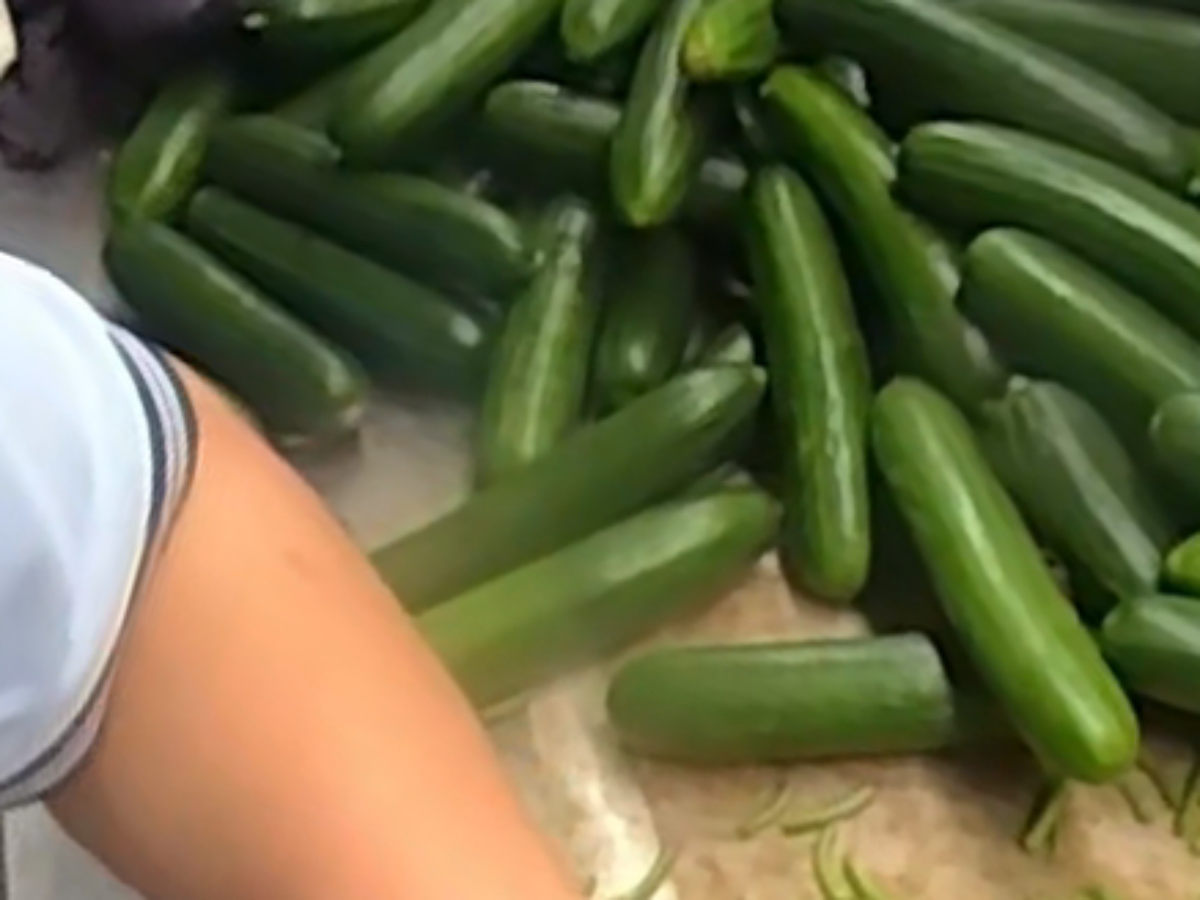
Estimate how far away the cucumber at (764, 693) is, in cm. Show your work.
Opposite edges: (607, 713), (958, 697)
Actual size ≈ 9.6 cm
Size in pixels = sqrt((958 - 607)^2 + (713 - 697)^2) = 351 px
Focal length ≈ 1920 px
Depth = focal length * actual size / size in pixels = 1920 * 9.6 / 351 = 52.5 cm
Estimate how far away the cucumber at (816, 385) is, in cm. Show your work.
Opposite edges: (791, 169), (844, 606)
Actual size ≈ 13.2 cm
Size in pixels = sqrt((844 - 791)^2 + (606 - 169)^2) = 440 px
Depth = focal length * actual size / size in pixels = 1920 * 13.2 / 440 = 57.6 cm
